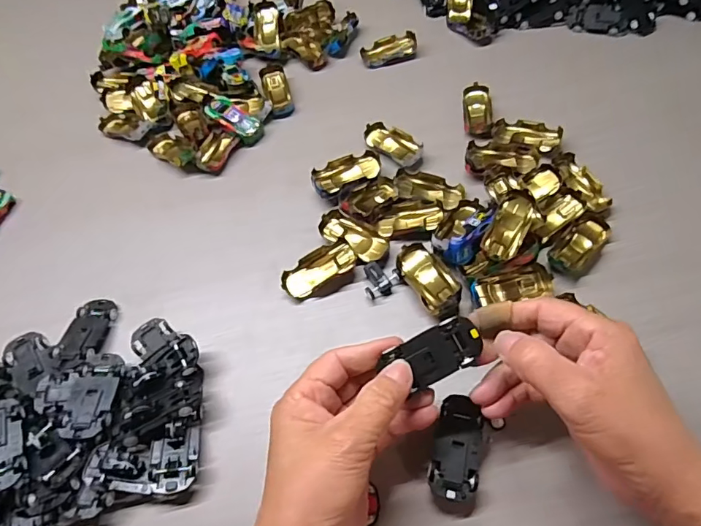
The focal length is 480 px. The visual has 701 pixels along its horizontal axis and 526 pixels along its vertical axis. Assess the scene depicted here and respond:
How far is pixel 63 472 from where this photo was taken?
32.7 cm

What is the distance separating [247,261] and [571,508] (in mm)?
310

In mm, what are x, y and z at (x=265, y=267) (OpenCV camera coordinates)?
(-72, 4, 422)

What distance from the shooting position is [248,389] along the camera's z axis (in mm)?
365

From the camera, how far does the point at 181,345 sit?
366 mm

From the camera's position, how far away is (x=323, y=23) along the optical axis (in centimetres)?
58.6

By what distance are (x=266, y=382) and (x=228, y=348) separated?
43 mm

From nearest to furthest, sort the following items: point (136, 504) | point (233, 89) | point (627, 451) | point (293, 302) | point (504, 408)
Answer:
point (627, 451), point (504, 408), point (136, 504), point (293, 302), point (233, 89)

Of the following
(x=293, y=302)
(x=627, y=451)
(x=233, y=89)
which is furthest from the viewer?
(x=233, y=89)

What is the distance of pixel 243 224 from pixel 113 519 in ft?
0.811

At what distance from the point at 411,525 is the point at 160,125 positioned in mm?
448

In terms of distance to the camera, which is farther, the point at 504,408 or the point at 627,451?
the point at 504,408

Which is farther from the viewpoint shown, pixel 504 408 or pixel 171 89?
pixel 171 89

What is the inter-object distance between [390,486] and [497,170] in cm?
27.0

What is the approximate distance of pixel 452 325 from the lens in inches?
11.31

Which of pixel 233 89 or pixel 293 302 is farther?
pixel 233 89

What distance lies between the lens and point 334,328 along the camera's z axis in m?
0.386

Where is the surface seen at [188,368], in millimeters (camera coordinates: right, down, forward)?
(-118, 78, 362)

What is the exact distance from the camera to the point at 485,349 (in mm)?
293

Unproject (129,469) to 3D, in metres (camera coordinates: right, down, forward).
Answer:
(-0.145, 0.137, 0.327)

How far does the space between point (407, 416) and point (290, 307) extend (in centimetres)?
14.8

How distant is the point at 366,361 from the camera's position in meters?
0.296

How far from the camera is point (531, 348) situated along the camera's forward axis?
0.251 metres
